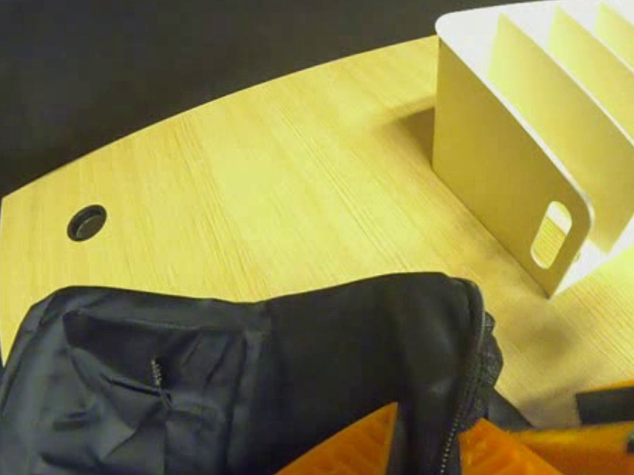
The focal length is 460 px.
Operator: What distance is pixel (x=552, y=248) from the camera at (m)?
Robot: 0.394 metres, roughly.
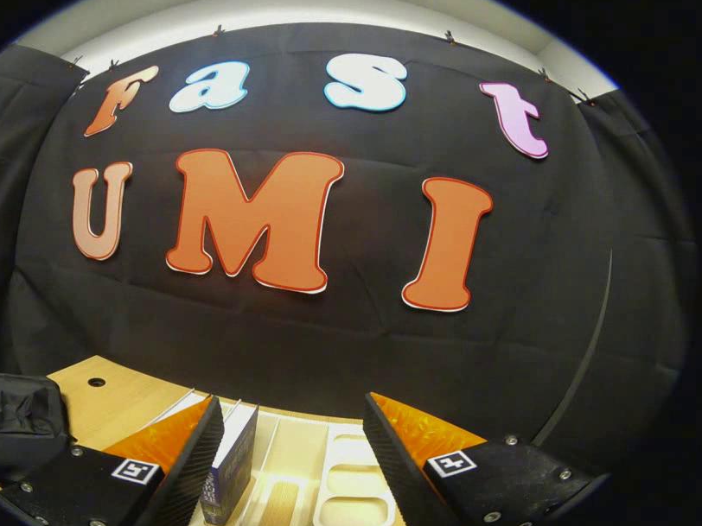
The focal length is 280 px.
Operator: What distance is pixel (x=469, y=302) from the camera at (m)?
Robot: 0.572 metres, roughly.
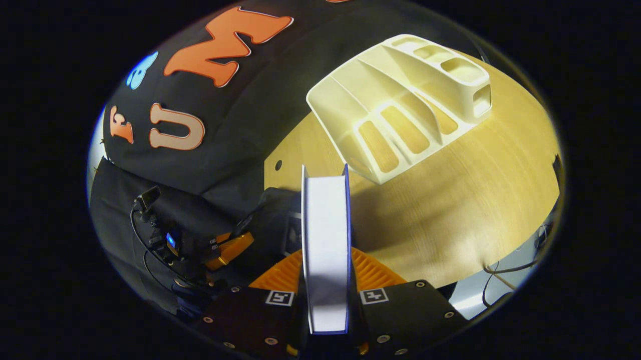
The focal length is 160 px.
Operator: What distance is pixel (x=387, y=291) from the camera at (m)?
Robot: 0.061 metres, roughly.
